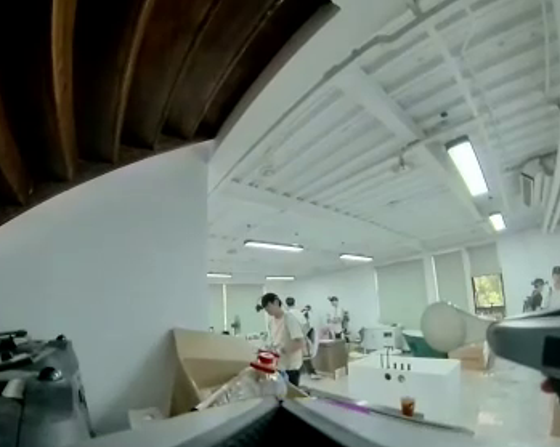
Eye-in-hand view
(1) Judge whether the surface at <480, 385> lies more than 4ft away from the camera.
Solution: yes
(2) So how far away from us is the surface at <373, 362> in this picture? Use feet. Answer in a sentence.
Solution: Seen from the camera, the surface at <373, 362> lies at a depth of 9.5ft.
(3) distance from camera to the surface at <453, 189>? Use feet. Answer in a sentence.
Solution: The distance between the lens and the surface at <453, 189> is 8.2ft.
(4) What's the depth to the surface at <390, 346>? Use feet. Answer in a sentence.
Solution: Looking through the camera, the surface at <390, 346> is about 15.6ft away.
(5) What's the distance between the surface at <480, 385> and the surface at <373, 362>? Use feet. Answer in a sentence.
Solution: The real-world distance between the surface at <480, 385> and the surface at <373, 362> is approximately 5.9ft.
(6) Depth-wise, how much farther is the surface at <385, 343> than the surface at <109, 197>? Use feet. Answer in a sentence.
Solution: The offset in depth of the surface at <385, 343> relative to the surface at <109, 197> is 11.6ft.
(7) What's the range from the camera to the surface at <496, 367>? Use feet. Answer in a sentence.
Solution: The surface at <496, 367> sits 9.6ft from the camera.
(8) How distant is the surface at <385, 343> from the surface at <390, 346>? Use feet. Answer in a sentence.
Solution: Between the surface at <390, 346> and the surface at <385, 343>, the distance is 0.4ft.
